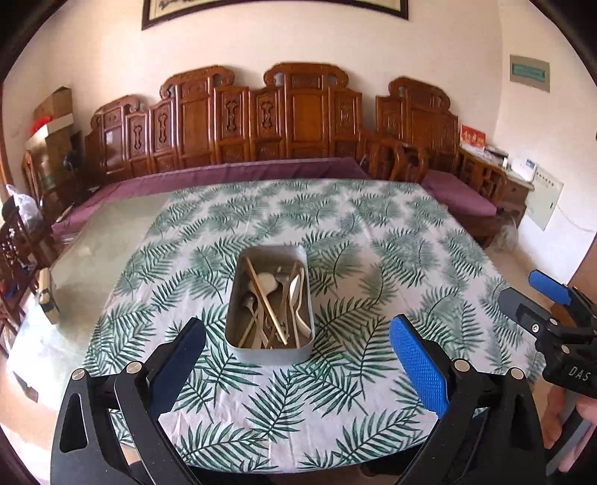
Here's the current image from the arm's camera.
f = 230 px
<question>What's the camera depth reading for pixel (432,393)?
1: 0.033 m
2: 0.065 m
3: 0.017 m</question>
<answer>2</answer>
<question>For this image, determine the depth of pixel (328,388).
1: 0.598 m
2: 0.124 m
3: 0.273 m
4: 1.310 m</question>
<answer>3</answer>
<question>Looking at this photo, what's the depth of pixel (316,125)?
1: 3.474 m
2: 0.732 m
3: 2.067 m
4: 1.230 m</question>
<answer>4</answer>
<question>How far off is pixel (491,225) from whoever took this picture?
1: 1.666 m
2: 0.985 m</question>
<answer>2</answer>
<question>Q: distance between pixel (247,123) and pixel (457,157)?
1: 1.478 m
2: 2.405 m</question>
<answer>1</answer>
